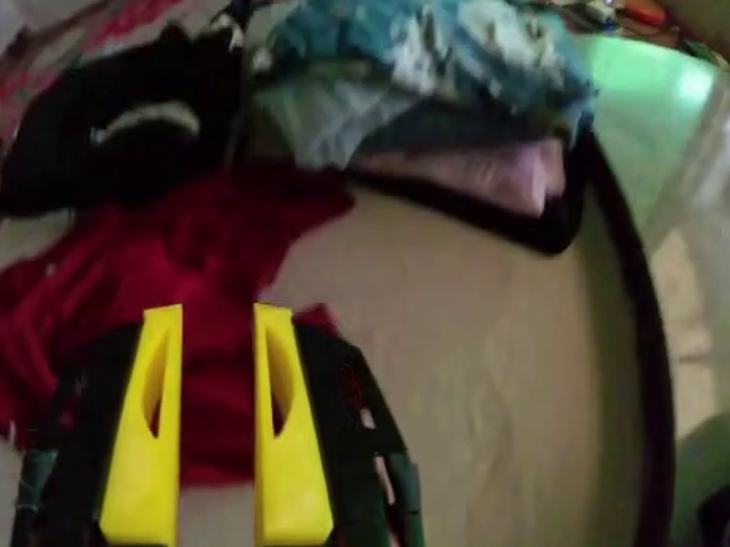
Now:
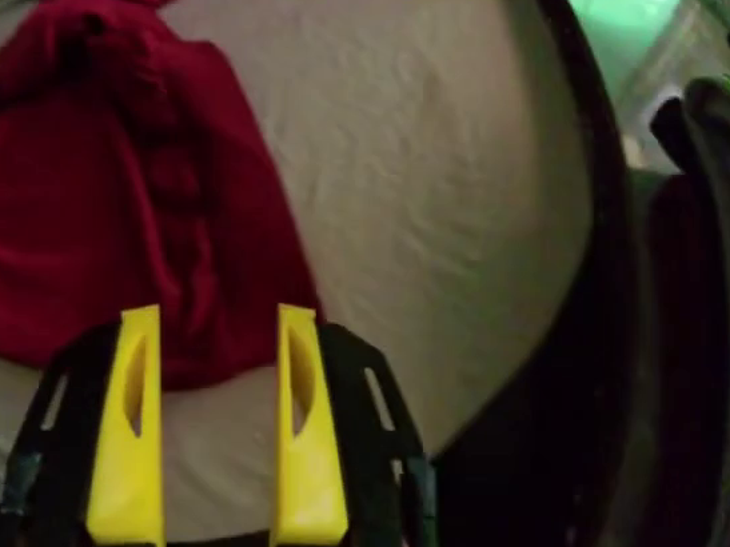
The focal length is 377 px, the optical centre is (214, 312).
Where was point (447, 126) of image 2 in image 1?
[513, 480]
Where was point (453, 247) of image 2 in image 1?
out of view
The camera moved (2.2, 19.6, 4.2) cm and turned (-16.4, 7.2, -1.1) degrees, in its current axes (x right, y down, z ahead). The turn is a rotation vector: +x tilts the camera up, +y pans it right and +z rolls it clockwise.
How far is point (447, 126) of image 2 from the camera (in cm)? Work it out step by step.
Match in image 1: (513, 480)
Lens distortion: too large to triangulate
Estimated depth ~ 22.5 cm
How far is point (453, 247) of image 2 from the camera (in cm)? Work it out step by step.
Match in image 1: out of view, so can't triangulate
Estimated depth ~ 21.5 cm
